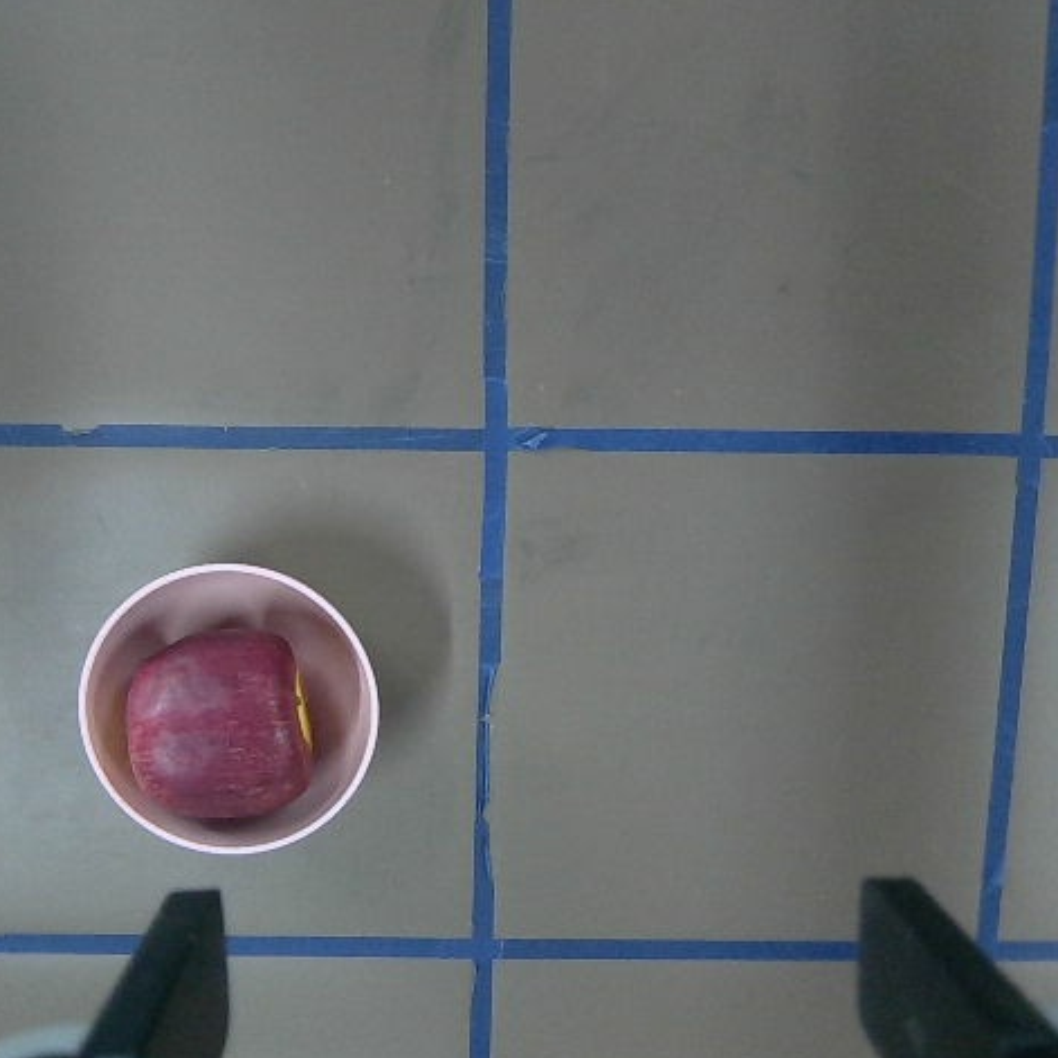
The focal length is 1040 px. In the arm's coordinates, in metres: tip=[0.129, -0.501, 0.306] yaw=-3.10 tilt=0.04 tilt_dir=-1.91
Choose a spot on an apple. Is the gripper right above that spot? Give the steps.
Apple: at (221, 744)
Spot straight below the gripper: (481, 617)
Offset right in the image ~ -0.103 m
Offset up in the image ~ -0.036 m
Image right, in the arm's axes = (cos(yaw), sin(yaw)) = (cos(-3.10), sin(-3.10)) = (-0.999, -0.042)
Image up, in the arm's axes = (-sin(yaw), cos(yaw)) = (0.042, -0.999)
Move = offset right * image right + offset up * image up = -0.103 * (-0.999, -0.042) + (-0.036) * (0.042, -0.999) = (0.101, 0.040) m
Goal = tip + move = (0.129, -0.501) + (0.101, 0.040) = (0.230, -0.461) m
Distance to move = sqrt(0.101**2 + 0.040**2) = 0.109 m
Lined up (within 0.02 m)? 0.109 >= 0.02, so no
